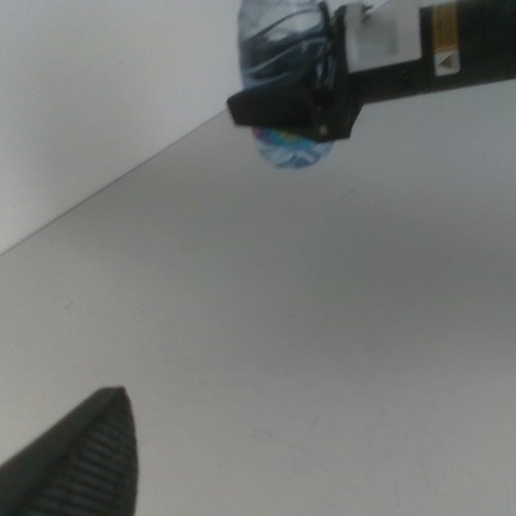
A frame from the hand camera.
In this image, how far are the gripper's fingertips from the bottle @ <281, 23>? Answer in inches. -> 13.4 inches.
